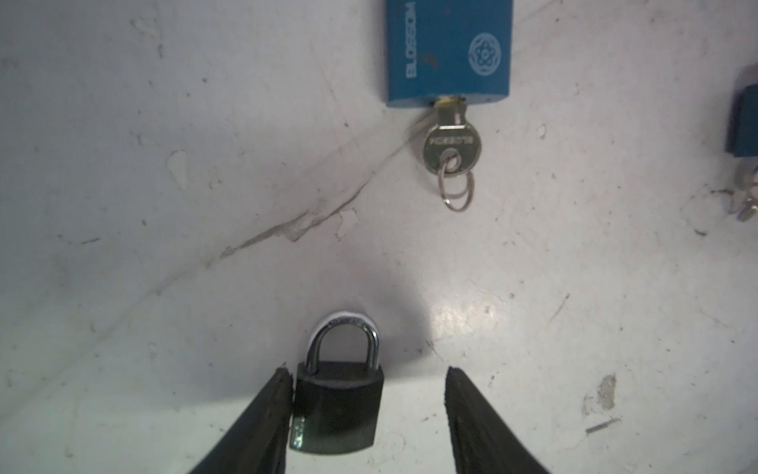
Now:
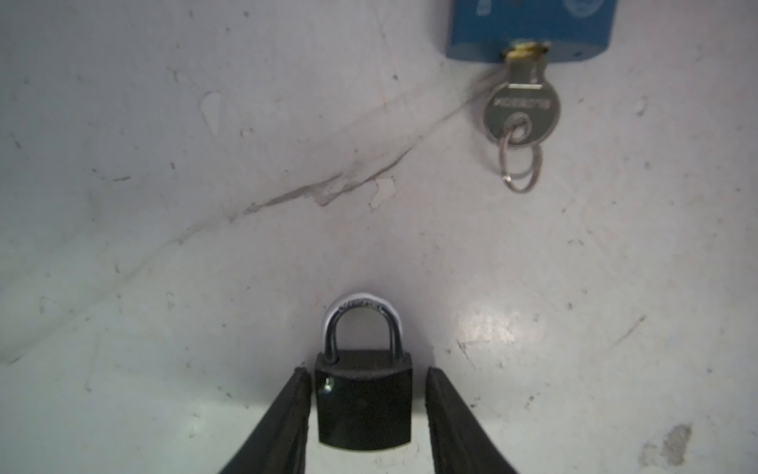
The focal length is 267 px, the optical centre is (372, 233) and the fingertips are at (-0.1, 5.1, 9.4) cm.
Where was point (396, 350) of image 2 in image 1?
[372, 361]
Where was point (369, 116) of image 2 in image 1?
[327, 159]
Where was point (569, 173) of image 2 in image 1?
[497, 189]
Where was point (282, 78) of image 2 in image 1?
[244, 134]
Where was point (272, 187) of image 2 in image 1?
[244, 230]
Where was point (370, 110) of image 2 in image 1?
[328, 154]
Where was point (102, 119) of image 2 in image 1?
[65, 186]
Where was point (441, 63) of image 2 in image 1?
[384, 110]
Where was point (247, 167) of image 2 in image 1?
[219, 215]
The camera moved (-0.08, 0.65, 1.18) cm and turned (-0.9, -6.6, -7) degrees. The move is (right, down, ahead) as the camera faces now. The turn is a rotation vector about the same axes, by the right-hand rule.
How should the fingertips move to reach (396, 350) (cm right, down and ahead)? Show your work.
In image 1: (372, 361)
Lens distortion: small
Corrected for the turn = (372, 361) rotated by (0.9, 6.6, 7) degrees = (387, 357)
Shift in x = 387 − 396 = -9 px, too small to triangulate
Depth by eye ≈ 9.1 cm
Right of the camera ≈ 0.8 cm
Down from the camera ≈ 3.7 cm
From the fingertips = (right, down, depth) − fingertips = (0.8, 3.7, 9.1) − (-0.1, 5.1, 9.4) = (0.9, -1.4, -0.3) cm
Between the fingers? maybe
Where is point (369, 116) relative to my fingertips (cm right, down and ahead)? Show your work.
In image 1: (327, 159)
Lens distortion: small
Corrected for the turn = (327, 159) rotated by (0.9, 6.6, 7) degrees = (367, 152)
Shift in y = 152 − 116 = 36 px
Pixels from centre = 152 − 233 = -81 px
Depth = (focal length × move down − pixels from centre × move ahead) ÷ shift = (267 × 0.65 − (-81) × 1.18) ÷ 36 = (173.55 − (-95.58)) ÷ 36 = 269.13 ÷ 36 = 7.5 cm
Right of the camera ≈ -0.1 cm
Down from the camera ≈ -3.1 cm
From the fingertips = (right, down, depth) − fingertips = (-0.1, -3.1, 7.5) − (-0.1, 5.1, 9.4) = (0.0, -8.2, -1.9) cm
Between the fingers? no
